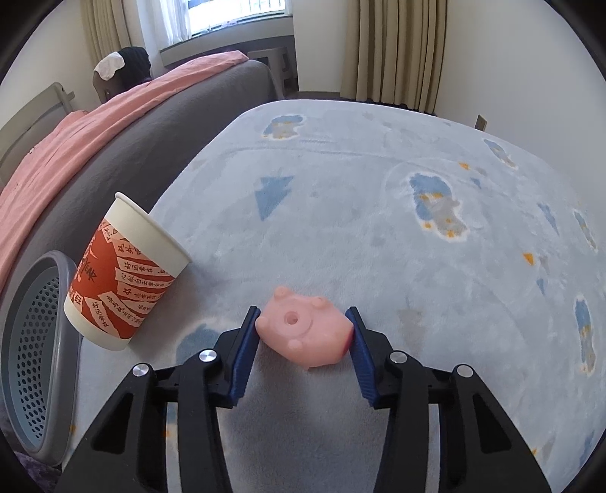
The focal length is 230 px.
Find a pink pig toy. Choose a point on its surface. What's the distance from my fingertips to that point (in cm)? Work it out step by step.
Where the fingertips would meet: at (305, 318), depth ~ 12.9 cm
Pink pig toy: at (303, 334), depth ~ 9.8 cm
Ahead = object depth - fingertip depth = 9.8 - 12.9 = -3.1 cm
Right of the fingertips ~ -0.1 cm
Down from the fingertips ~ -0.1 cm
Distance = sqrt(ahead**2 + right**2 + down**2) = sqrt((-3.1)**2 + (-0.1)**2 + (-0.1)**2) = 3.1 cm
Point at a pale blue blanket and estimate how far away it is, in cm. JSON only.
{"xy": [379, 197], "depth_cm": 18.4}
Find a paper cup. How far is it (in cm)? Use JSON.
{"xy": [121, 281], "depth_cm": 9.4}
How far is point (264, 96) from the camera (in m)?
0.783
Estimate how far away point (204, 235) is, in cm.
17.1
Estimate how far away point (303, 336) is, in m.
0.097
